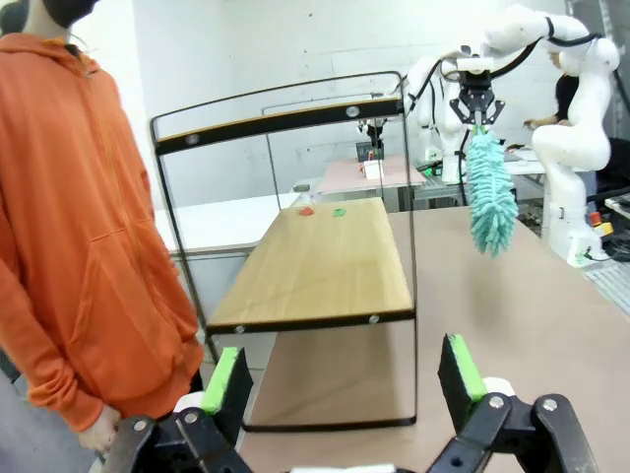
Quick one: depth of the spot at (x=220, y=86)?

287 cm

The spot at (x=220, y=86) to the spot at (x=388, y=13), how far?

177 cm

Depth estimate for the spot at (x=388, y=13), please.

295 cm

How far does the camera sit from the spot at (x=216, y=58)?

276 cm

